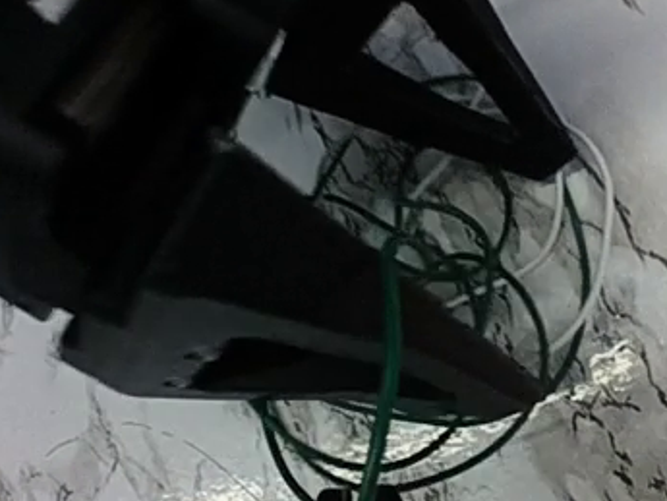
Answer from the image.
- Is point column 234, row 206 at a shallower depth than point column 530, row 254?
- Yes
- Checking: how far is point column 45, row 97 from my camera right now?
- About 7.5 centimetres
- the depth at point column 327, row 277?
- About 9.1 centimetres
